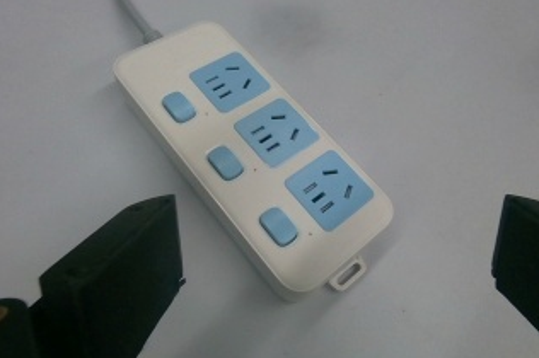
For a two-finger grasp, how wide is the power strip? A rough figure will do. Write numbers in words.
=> seven centimetres
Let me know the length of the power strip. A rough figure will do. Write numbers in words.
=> eighteen centimetres
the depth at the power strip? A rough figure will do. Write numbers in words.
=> eighteen centimetres
